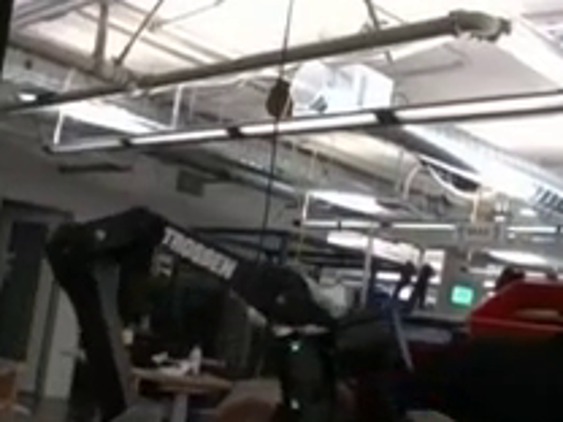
Pixel <334, 150> is less than 400 cm from camera, true? Answer: no
Can you tell if pixel <74, 150> is more than 300 cm away from the camera? Answer: yes
Estimate the true distance between pixel <20, 177> and pixel <334, 150>. Tell me briefly. Answer: The distance separating pixel <20, 177> and pixel <334, 150> is roughly 180 cm.
So how far away from us is pixel <20, 177> in this picture? Tell me briefly. Answer: In camera coordinates, pixel <20, 177> has a depth of 487 cm.
Compute the norm of the vector from pixel <125, 50> to pixel <377, 220>. Tell me briefly. Answer: A string stretched from pixel <125, 50> to pixel <377, 220> would measure 170 cm.
From this vantage point, how far off is pixel <401, 90>? Tell me briefly. Answer: Along the camera's viewing axis, pixel <401, 90> is 497 cm out.
How far is pixel <125, 50> from me, looking through this camera? Tell me briefly. Answer: The distance between the lens and pixel <125, 50> is 487 cm.
